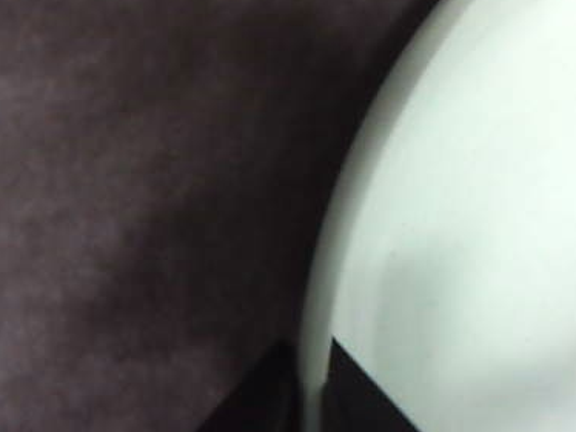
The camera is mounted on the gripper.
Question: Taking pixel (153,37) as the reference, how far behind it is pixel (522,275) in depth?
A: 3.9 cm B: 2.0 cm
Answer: A

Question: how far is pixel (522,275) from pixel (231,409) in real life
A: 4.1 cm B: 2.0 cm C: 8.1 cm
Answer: C

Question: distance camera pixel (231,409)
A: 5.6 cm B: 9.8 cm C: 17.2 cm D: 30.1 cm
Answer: B

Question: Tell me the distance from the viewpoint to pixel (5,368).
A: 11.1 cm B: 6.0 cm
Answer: A

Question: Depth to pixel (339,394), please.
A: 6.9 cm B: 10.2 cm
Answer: B

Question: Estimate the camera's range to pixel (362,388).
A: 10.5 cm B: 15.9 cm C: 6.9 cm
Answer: A

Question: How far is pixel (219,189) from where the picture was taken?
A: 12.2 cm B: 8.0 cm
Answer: A

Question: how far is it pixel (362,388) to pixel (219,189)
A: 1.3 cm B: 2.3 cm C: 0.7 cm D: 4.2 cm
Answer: D

